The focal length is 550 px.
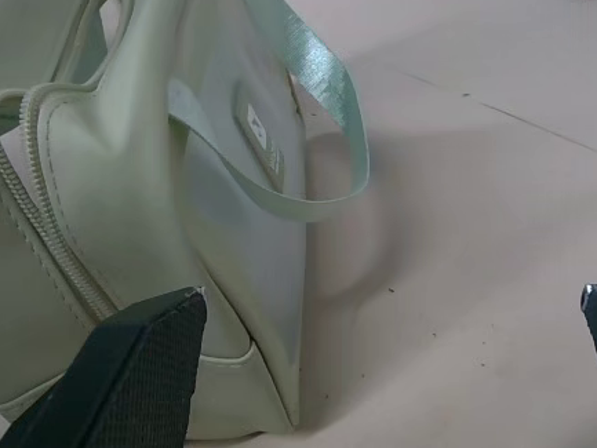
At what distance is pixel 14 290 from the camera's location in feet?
0.49

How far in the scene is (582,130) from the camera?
0.29 m

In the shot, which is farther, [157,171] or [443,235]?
[443,235]

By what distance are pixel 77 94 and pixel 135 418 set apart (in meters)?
0.10

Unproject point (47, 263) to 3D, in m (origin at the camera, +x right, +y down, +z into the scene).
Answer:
(-0.063, 0.010, 0.141)

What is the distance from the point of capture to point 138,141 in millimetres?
134

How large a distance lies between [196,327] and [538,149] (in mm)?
248

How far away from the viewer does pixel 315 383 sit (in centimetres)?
21.0

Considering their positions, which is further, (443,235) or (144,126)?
(443,235)

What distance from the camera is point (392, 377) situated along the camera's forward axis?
0.20 m

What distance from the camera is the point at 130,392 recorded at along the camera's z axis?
6.9cm

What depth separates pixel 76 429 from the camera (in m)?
0.06

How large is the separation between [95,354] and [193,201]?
7.5cm

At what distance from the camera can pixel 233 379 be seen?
173 mm

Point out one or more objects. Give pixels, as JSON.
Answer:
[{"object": "strap", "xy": [324, 82]}]

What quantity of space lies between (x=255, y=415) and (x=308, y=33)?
16.8cm

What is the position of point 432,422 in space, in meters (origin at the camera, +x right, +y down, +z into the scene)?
(0.047, 0.070, 0.185)

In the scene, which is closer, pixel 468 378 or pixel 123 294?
pixel 123 294
